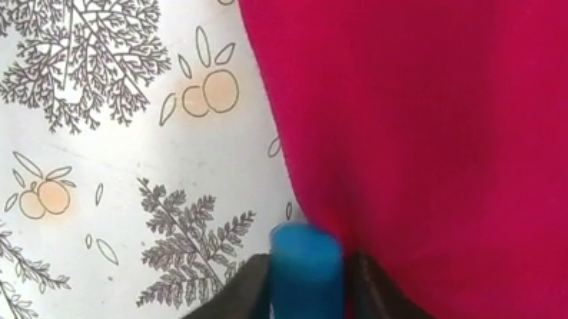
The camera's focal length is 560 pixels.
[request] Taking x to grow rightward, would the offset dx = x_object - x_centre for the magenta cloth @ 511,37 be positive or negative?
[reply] positive
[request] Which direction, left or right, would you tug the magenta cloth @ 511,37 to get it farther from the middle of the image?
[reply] right
